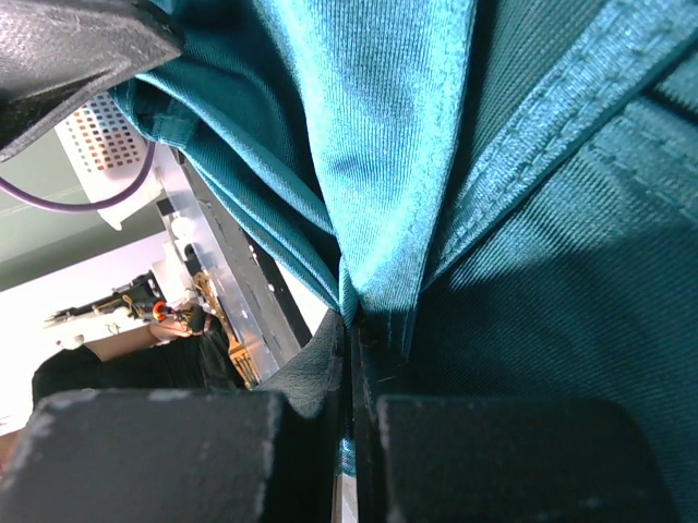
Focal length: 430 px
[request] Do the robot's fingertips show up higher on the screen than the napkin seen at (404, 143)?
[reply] no
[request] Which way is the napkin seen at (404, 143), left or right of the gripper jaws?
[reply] right
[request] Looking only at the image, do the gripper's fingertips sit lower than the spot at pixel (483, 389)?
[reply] no
